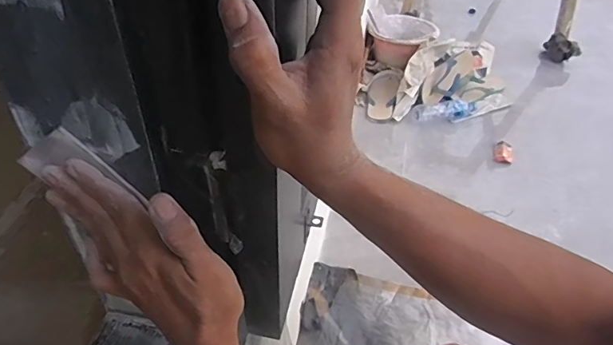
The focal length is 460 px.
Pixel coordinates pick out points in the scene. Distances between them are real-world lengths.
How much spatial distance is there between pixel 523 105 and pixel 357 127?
589 mm

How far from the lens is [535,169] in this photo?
137.5 centimetres

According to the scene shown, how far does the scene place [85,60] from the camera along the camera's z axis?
0.27m

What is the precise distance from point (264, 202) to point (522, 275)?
17.8 centimetres

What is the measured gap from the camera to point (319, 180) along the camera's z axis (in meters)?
0.28

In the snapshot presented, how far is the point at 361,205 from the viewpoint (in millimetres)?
290

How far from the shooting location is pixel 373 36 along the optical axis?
1.65 m

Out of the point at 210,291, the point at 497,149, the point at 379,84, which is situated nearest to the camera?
the point at 210,291

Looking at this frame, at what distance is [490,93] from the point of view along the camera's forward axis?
167.7 cm

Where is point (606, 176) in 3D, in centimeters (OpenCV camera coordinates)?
(88.0, 1.4, 135.8)

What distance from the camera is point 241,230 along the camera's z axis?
34.0 centimetres

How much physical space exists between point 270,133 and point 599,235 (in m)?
1.23

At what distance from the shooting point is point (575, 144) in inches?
58.27

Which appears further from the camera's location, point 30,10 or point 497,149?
point 497,149

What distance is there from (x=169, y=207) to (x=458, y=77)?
1526 millimetres

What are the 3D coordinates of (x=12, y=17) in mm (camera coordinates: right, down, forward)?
(-162, -84, 255)

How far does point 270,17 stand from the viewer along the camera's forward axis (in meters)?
0.23

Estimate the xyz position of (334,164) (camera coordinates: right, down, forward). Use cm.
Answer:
(1.6, -0.5, 27.2)

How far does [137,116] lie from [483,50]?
1700mm

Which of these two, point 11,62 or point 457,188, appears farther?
point 457,188

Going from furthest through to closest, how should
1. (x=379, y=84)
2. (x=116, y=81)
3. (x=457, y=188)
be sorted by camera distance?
(x=379, y=84) → (x=457, y=188) → (x=116, y=81)

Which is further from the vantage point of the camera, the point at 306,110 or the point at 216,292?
the point at 216,292

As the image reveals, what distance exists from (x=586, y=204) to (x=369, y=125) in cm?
65.8
